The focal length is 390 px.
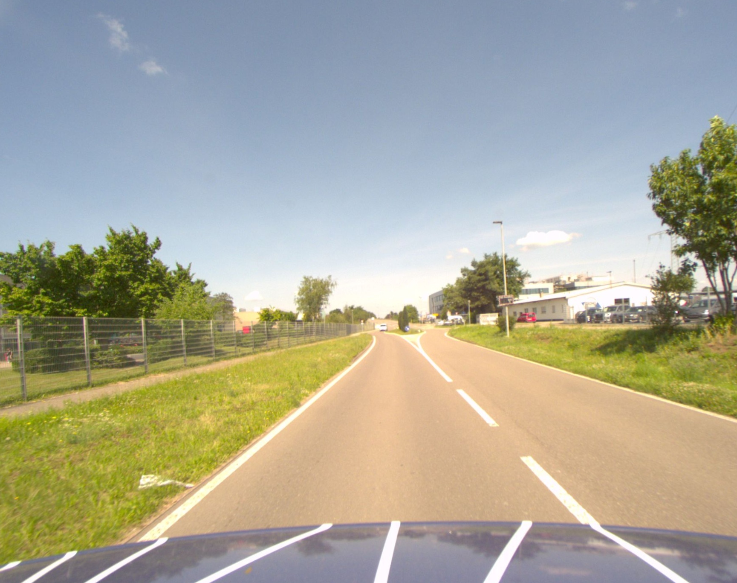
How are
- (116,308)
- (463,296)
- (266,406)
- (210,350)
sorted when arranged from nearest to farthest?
(266,406), (210,350), (116,308), (463,296)

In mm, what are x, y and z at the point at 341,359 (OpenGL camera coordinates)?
(-1098, -2974, -16767)

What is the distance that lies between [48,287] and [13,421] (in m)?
17.8

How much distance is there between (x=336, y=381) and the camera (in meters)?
11.6

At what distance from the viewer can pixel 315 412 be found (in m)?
7.65

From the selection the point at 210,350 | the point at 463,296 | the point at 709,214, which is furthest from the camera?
the point at 463,296

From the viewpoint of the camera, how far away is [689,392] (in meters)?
6.55

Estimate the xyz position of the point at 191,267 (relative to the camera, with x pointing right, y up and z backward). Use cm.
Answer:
(-1723, 213, -4017)

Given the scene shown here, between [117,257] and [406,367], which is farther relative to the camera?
[117,257]

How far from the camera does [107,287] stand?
22757 millimetres

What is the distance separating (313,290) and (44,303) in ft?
106

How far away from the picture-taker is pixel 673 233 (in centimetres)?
1166

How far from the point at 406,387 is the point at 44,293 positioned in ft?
71.7

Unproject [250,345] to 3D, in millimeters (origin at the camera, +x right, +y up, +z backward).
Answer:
(-8389, -4002, -28635)

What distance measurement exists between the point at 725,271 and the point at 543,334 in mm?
12167

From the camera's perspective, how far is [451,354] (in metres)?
19.5

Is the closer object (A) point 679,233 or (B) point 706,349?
(B) point 706,349

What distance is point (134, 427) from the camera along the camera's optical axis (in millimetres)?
7056

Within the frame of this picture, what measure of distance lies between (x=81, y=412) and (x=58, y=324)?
18.2m

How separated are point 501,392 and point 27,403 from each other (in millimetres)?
11275

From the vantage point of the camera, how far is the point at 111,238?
25267 mm

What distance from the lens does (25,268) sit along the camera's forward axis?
21.6 metres
